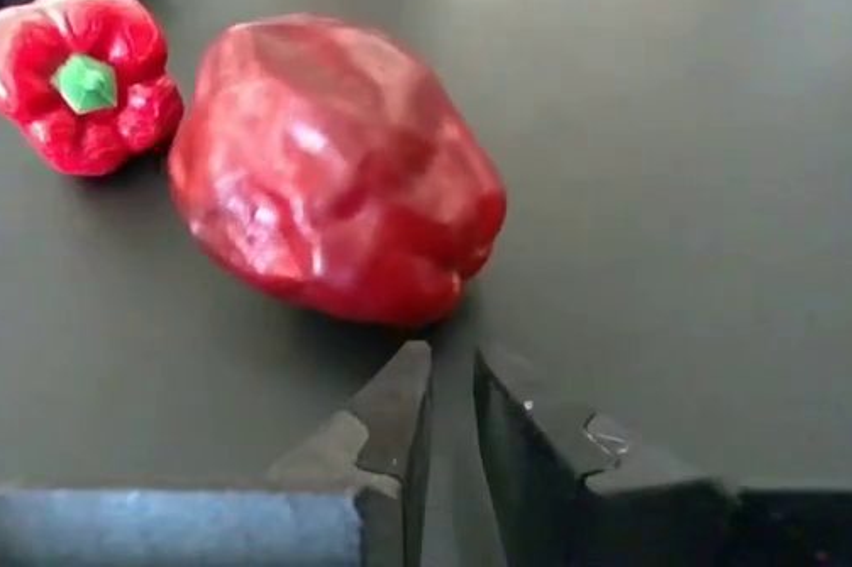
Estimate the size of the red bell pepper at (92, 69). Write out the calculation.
Real span: about 5.7 cm
Endpoints: (8, 117), (160, 32)
Apparent span = sqrt((160 - 8)^2 + (117 - 32)^2) = 174 px
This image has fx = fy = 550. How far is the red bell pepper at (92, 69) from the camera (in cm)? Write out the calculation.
Depth = focal length * real span / apparent span = 550 * 5.7 / 174 = 18.0 cm
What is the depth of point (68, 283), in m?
0.180
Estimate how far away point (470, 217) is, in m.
0.113
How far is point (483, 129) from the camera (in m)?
0.220
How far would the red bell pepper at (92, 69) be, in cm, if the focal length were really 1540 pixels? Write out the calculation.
Depth = focal length * real span / apparent span = 1540 * 5.7 / 174 = 50.4 cm
